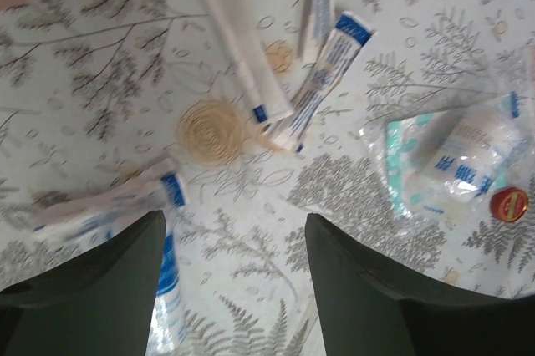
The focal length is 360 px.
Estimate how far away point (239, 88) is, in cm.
20.3
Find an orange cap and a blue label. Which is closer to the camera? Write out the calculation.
Orange cap: pixel (509, 200), depth ≈ 25.2 cm
Blue label: pixel (170, 268), depth ≈ 19.4 cm
Comparison: 19.4 < 25.2
Answer: blue label
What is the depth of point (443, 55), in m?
0.220
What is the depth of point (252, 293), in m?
0.243
